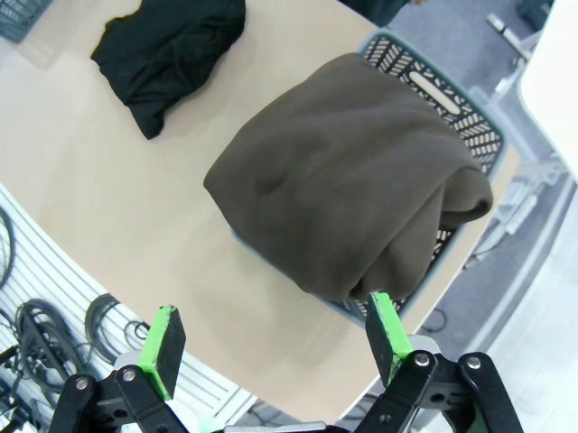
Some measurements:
[request] I want to know how far the point at (x=97, y=204) is from the camera. Use cm. Roughly is fine.
[reply] around 45 centimetres
[request] Which one is farther, camera-wise: the point at (x=275, y=280) or the point at (x=415, y=66)?
[reply] the point at (x=275, y=280)
[request] What's the depth to the point at (x=486, y=137) (cm)? Roughly is fine.
[reply] around 37 centimetres
[request] What's the camera depth reading for the point at (x=37, y=35) (cm)? Roughly is fine.
[reply] around 42 centimetres
[request] Would you say the point at (x=461, y=307) or the point at (x=179, y=44) is farther from the camera?
[reply] the point at (x=461, y=307)
[request] How much is the distance from the point at (x=461, y=307) to the point at (x=486, y=137) (cm)? Roughly is fine.
[reply] around 128 centimetres
